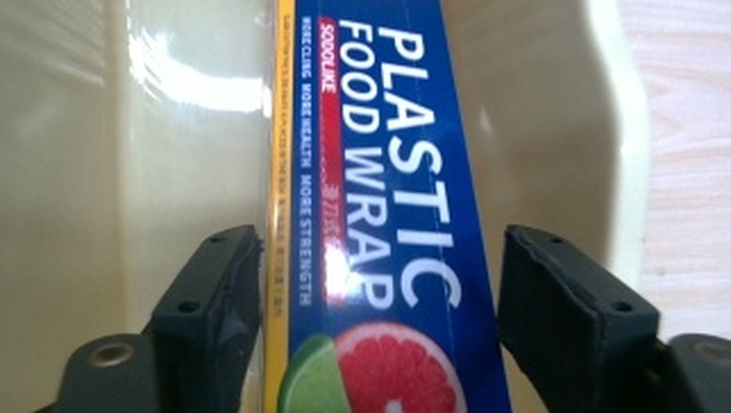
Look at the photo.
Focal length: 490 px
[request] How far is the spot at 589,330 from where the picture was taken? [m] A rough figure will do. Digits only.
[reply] 0.07
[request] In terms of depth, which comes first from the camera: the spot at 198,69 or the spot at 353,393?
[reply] spot at 353,393
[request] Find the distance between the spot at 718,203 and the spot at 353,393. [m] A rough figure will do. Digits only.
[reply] 0.32
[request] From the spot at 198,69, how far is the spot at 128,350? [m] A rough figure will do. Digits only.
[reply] 0.20
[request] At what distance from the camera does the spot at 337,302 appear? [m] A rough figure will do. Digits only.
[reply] 0.09
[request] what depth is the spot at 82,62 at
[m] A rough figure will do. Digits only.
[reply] 0.19
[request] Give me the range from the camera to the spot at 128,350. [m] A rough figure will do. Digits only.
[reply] 0.06
